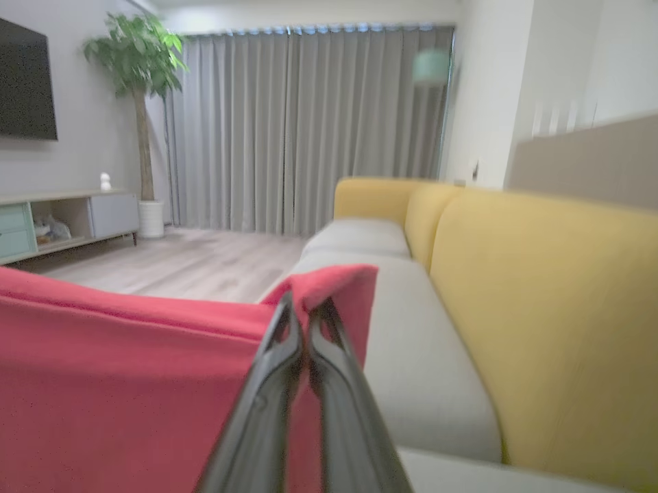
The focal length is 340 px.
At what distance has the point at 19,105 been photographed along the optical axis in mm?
2071

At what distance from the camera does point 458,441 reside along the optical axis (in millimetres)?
550

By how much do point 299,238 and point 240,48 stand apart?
205.0 cm

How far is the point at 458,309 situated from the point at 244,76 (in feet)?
11.471

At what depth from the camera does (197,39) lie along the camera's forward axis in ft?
11.811

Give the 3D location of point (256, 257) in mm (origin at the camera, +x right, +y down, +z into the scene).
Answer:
(-611, 90, 2810)

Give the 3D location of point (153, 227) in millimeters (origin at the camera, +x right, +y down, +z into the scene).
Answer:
(-1749, -190, 3254)

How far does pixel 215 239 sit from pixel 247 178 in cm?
84.1

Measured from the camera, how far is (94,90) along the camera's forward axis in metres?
2.793

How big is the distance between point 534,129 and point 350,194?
166.1 cm

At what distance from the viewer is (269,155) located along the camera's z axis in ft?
12.329

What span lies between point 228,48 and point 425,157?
233.1 centimetres

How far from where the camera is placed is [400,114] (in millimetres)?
3548

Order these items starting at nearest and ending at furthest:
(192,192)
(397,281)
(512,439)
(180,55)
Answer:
(512,439), (397,281), (180,55), (192,192)

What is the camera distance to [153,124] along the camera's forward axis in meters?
3.614

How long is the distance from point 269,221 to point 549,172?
9.906 ft

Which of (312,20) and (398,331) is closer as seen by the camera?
(398,331)

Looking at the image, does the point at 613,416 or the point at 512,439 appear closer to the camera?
the point at 613,416

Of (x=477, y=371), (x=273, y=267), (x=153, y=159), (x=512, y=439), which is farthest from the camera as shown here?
(x=153, y=159)

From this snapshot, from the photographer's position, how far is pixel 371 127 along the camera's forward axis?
3598 millimetres

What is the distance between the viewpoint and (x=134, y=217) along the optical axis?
289.0 centimetres

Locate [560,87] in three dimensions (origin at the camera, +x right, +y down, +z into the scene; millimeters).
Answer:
(999, -685, 1566)

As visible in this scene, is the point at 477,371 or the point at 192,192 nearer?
the point at 477,371
